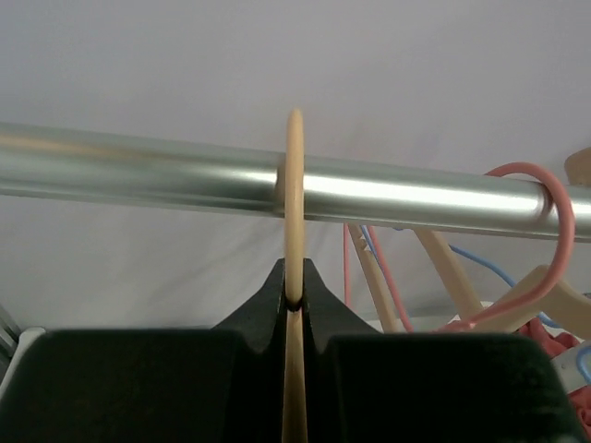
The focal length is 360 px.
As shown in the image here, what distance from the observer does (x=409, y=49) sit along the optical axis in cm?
31.2

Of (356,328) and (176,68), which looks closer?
(356,328)

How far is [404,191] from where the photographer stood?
11.0cm

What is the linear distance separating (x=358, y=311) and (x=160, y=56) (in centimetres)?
53.3

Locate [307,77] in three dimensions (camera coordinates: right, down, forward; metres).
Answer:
(0.008, -0.128, 0.315)

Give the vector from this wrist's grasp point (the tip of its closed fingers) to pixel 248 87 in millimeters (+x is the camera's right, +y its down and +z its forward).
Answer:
(-41, -137, 163)

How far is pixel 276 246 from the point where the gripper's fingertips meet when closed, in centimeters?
33.6

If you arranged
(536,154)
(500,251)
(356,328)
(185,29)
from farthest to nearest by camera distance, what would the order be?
(500,251) > (536,154) > (185,29) > (356,328)

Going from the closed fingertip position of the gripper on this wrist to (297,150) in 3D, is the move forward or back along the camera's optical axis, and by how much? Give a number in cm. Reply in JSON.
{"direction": "back", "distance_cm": 4.5}

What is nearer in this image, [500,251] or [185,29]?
[185,29]

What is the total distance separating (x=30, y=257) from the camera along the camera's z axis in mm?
418

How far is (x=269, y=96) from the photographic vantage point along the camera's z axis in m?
0.32

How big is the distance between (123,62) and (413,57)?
0.24 m

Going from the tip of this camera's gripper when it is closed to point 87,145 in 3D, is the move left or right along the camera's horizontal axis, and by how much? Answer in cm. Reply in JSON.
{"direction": "left", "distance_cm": 5.3}

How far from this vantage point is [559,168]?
0.47 m

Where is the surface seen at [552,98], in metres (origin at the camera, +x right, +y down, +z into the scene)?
(0.270, -0.134, 0.379)

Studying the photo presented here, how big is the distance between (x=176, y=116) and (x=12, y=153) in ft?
0.81

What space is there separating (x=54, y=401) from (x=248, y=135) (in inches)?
13.07

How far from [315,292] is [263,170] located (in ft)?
0.13

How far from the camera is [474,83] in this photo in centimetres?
34.8

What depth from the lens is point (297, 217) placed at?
0.10 m

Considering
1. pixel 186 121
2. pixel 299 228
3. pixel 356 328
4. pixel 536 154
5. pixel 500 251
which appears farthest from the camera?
pixel 500 251

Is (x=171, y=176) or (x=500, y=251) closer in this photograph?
(x=171, y=176)

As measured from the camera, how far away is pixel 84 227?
0.40 meters

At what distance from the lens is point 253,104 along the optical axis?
324mm

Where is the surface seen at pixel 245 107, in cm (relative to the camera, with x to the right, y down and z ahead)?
(-4.8, -10.6, 32.5)

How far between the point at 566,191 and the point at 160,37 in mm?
279
